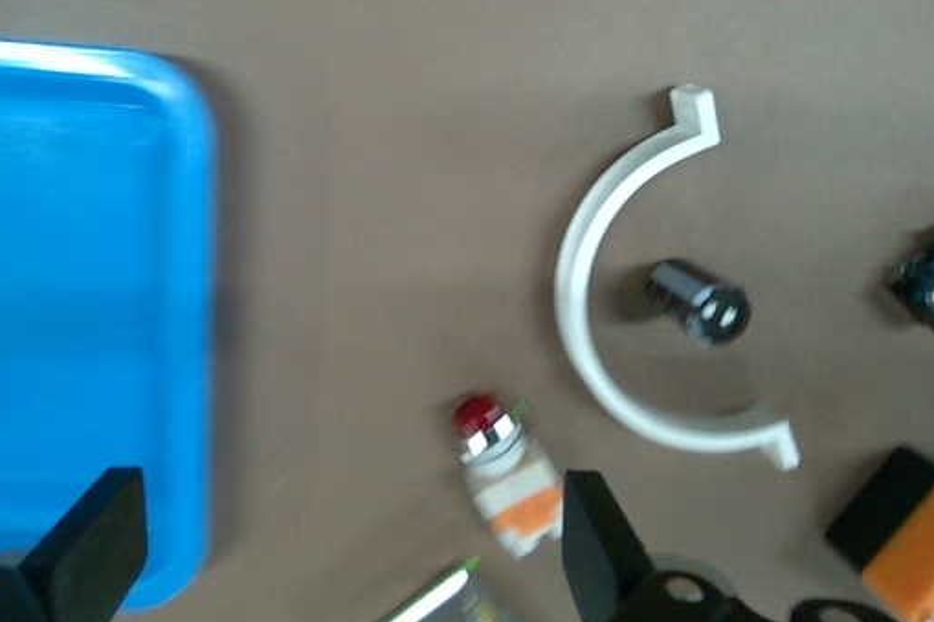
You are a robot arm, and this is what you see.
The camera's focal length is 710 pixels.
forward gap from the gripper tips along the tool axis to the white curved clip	188 mm
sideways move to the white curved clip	right by 186 mm
